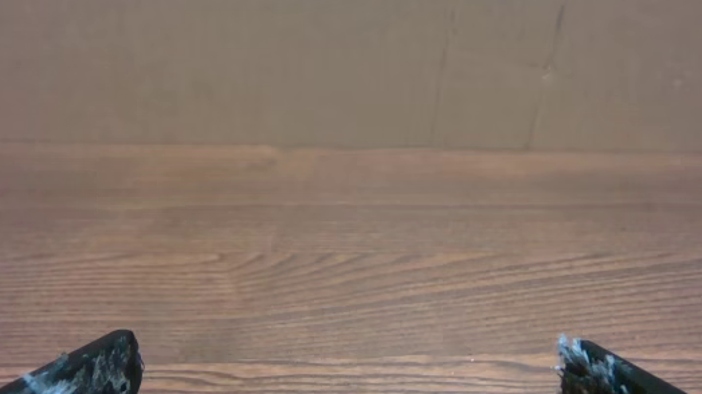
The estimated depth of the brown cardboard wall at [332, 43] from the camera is 55.7 cm.
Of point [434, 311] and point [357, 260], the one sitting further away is point [357, 260].
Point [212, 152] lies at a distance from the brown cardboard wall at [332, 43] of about 21.5 cm.
